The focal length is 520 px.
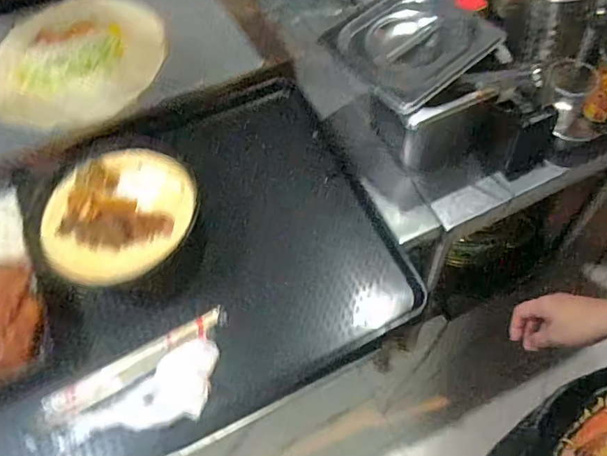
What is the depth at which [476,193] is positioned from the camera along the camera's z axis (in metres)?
0.696

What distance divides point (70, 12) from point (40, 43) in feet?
0.219

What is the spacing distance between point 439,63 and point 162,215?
1.248 ft

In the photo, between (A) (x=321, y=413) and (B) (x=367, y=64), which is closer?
(B) (x=367, y=64)

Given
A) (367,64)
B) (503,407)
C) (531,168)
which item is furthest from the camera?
(503,407)

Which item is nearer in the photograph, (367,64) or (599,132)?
(367,64)

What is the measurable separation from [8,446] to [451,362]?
3.370ft

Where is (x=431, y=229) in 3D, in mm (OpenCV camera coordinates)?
(170, 2, 671)

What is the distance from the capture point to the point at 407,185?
0.706 meters

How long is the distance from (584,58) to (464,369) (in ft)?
2.950

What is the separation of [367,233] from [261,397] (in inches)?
9.27

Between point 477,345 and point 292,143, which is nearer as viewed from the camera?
point 292,143

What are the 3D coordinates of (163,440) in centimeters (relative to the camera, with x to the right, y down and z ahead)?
(-14.6, 22.7, 57.8)

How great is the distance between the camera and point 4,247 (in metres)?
0.673

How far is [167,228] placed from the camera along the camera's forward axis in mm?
626

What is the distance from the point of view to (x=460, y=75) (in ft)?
1.942

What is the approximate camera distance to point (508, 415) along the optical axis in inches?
49.66

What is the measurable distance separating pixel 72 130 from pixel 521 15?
23.72 inches

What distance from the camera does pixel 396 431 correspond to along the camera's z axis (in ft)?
4.360

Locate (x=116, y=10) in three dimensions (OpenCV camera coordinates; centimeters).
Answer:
(-28.0, -33.1, 82.3)

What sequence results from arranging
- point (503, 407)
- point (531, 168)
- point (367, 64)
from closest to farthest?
1. point (367, 64)
2. point (531, 168)
3. point (503, 407)

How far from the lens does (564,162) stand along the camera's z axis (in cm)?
70.2

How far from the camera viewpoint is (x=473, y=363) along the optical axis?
4.352 ft
